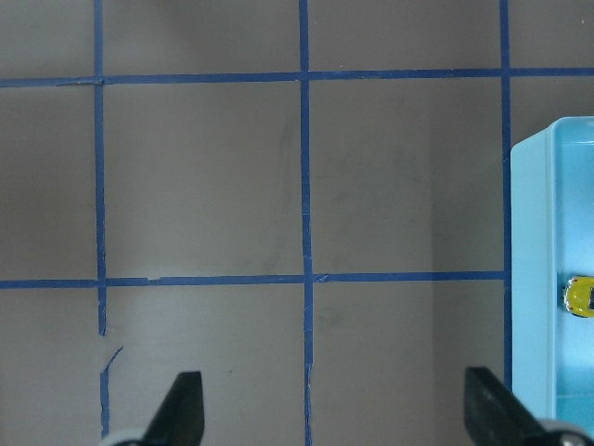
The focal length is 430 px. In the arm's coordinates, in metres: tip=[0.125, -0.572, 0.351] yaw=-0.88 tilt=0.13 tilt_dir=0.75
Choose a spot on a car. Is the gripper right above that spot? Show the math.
Car: at (578, 295)
Going straight down, the gripper lands at: (313, 283)
Gap right in the picture ≈ 0.301 m
Gap up in the picture ≈ -0.017 m
Picture right, in the arm's axes = (cos(yaw), sin(yaw)) = (cos(-0.88), sin(-0.88)) = (0.637, -0.771)
Picture up, in the arm's axes = (-sin(yaw), cos(yaw)) = (0.771, 0.637)
Move = gap right × picture right + gap up × picture up = 0.301 × (0.637, -0.771) + (-0.017) × (0.771, 0.637) = (0.179, -0.243) m
Goal = tip + move = (0.125, -0.572) + (0.179, -0.243) = (0.304, -0.815) m
Length of the move = √(0.179² + (-0.243)²) = 0.302 m
Lined up (within 0.02 m)? 0.302 ≥ 0.02, so no
